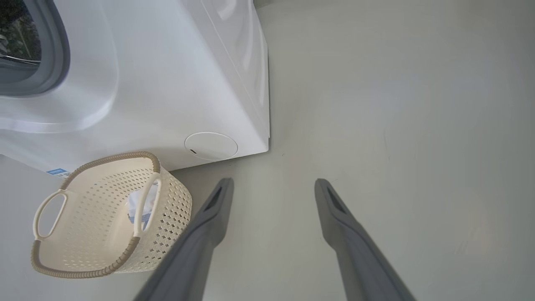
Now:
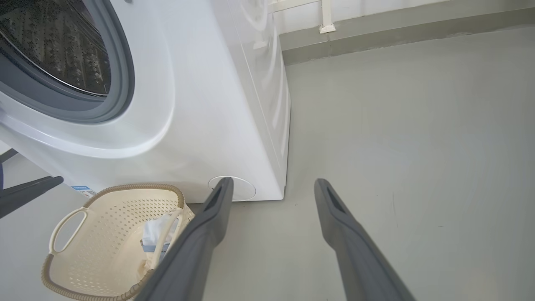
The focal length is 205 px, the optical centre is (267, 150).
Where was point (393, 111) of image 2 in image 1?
[380, 41]
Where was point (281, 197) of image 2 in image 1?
[266, 149]
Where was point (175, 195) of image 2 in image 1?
[150, 160]
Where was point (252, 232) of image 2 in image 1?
[241, 188]
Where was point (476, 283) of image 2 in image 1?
[472, 206]
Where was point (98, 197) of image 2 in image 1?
[74, 177]
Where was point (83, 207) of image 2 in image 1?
[61, 189]
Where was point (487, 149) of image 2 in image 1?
[482, 68]
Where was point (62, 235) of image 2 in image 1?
[45, 220]
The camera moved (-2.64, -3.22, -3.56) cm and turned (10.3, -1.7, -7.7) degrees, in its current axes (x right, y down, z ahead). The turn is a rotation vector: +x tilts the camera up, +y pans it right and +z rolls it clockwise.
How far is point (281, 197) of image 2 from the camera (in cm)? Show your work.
Match in image 1: (266, 149)
Lens distortion: small
Without the rotation = (266, 149) rotated by (-10.3, 1.7, 7.7) degrees = (270, 186)
Parallax in x = 270 - 281 = -11 px
Pixels from centre = 270 - 267 = 3 px
Depth = (focal length · move right - pixels from centre · move ahead) / parallax = (205 · (-2.64) - 3 · (-3.56)) / (-11) = (-541.2 - (-10.68)) / (-11) = -530.52 / (-11) = 48.2 cm
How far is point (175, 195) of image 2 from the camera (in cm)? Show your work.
Match in image 1: (150, 160)
Lens distortion: small
Without the rotation = (150, 160) rotated by (-10.3, 1.7, 7.7) degrees = (153, 181)
Parallax in x = 153 - 175 = -22 px
Pixels from centre = 153 - 267 = -114 px
Depth = (focal length · move right - pixels from centre · move ahead) / parallax = (205 · (-2.64) - (-114) · (-3.56)) / (-22) = (-541.2 - 405.84) / (-22) = -947.04 / (-22) = 43.0 cm
